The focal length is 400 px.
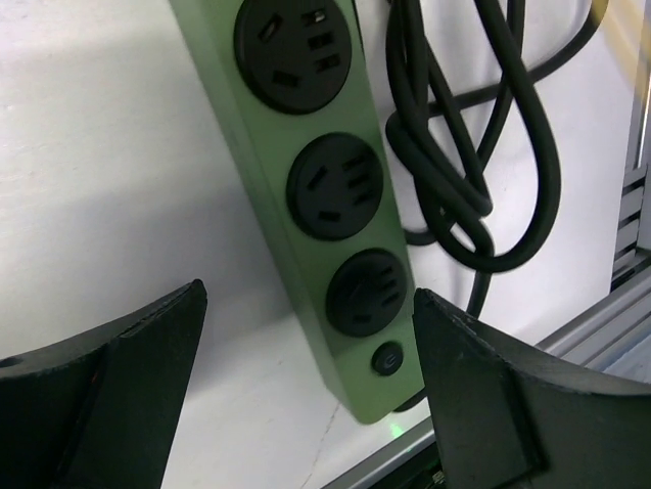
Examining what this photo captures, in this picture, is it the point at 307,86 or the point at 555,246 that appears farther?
the point at 555,246

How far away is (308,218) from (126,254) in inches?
2.51

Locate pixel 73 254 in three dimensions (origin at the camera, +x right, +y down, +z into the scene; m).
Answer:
(-0.082, 0.003, 0.128)

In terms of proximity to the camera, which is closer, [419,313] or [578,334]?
[419,313]

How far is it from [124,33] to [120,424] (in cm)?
10.8

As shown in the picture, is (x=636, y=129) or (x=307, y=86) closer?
(x=307, y=86)

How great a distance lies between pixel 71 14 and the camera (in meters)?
0.11

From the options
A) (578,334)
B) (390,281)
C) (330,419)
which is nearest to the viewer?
(390,281)

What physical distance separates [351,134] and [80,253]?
0.10 metres

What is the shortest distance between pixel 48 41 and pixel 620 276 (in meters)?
0.40

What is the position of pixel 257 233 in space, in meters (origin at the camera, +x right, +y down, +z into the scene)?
(-0.027, -0.004, 0.157)

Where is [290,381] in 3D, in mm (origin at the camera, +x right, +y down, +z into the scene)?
(-16, 64, 186)

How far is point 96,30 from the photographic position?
11.5cm

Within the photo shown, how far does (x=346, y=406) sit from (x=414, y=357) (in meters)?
0.04

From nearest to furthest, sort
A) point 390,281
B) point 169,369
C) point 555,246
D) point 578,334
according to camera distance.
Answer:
point 169,369 < point 390,281 < point 555,246 < point 578,334

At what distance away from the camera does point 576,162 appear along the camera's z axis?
0.804ft

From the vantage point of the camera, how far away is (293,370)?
0.608ft

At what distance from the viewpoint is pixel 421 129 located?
5.35 inches

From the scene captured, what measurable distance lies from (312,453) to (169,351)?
0.13 m

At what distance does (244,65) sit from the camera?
10.9 cm

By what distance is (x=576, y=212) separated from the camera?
0.26 m

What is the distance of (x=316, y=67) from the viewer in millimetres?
119

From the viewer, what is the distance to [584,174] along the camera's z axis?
0.25 meters
